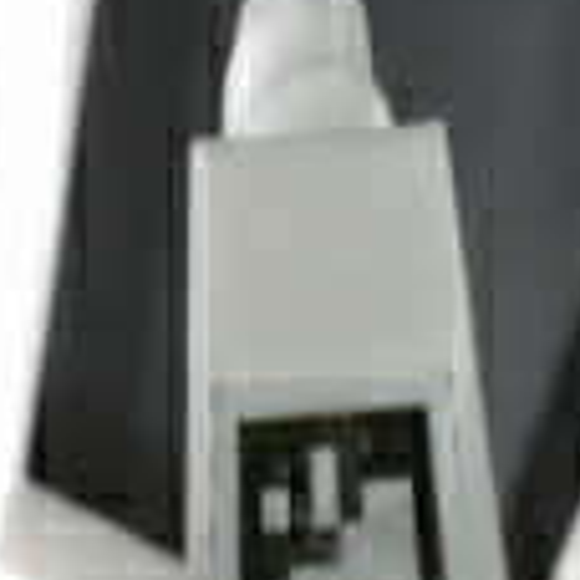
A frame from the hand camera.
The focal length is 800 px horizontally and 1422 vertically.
Tell me the distance from the viewpoint to the spot at (x=68, y=379). (in mm) No need to be exact. Number only.
268
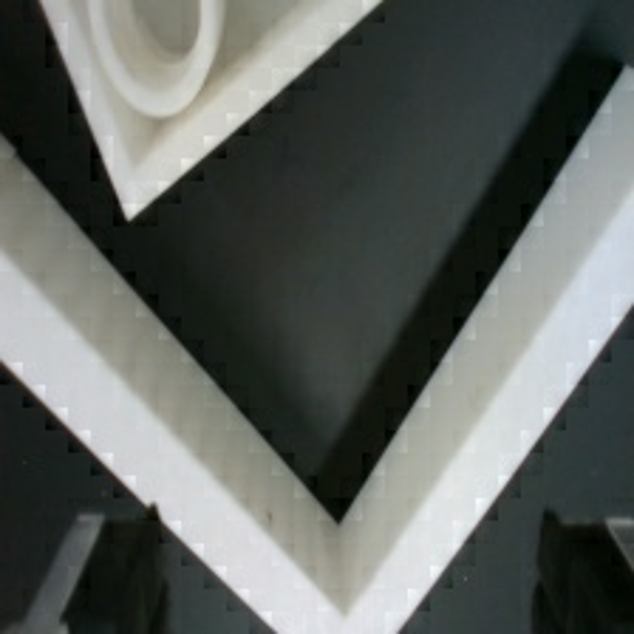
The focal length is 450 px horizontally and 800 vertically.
Tell me the distance from the viewpoint to the spot at (x=222, y=525). (in mm) No need to be exact. Number only.
162
